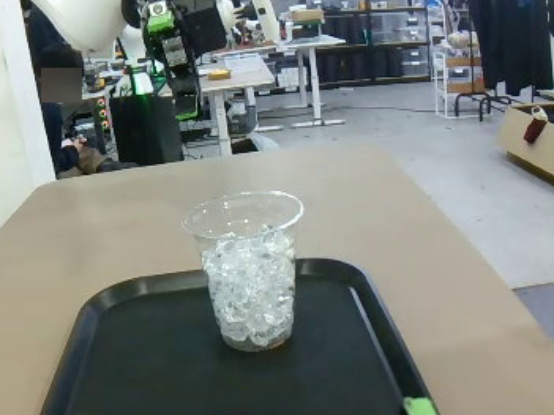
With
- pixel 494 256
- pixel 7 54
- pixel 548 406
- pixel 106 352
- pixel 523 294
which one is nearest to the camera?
pixel 548 406

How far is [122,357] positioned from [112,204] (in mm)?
413

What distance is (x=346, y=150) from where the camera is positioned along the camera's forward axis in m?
0.92

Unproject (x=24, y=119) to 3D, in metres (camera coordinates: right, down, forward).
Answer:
(-0.839, -0.309, 1.791)

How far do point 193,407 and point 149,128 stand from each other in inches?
106.25

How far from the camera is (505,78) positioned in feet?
13.60

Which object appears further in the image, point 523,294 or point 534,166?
point 534,166

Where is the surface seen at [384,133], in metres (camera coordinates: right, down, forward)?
(0.854, -0.585, 4.481)

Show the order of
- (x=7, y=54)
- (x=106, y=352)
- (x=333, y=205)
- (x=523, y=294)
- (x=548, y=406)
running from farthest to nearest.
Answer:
(x=523, y=294), (x=7, y=54), (x=333, y=205), (x=106, y=352), (x=548, y=406)

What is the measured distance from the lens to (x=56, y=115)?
2.41m

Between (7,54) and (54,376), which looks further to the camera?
(7,54)

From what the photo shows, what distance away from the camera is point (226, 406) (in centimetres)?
36.2

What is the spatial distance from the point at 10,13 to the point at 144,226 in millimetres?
1436

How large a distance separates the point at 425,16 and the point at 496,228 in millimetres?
3721

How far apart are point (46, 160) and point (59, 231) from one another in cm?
142.3

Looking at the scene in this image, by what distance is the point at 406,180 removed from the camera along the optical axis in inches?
29.41

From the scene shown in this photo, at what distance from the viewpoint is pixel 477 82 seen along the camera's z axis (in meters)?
4.78

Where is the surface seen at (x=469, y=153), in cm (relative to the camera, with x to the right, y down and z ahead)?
(133.3, -37.6, 382.4)

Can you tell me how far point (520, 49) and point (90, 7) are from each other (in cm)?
408.3

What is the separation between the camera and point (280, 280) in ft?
1.32

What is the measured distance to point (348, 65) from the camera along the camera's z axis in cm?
594.7

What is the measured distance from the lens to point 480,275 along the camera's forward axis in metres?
0.49

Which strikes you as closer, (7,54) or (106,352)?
(106,352)
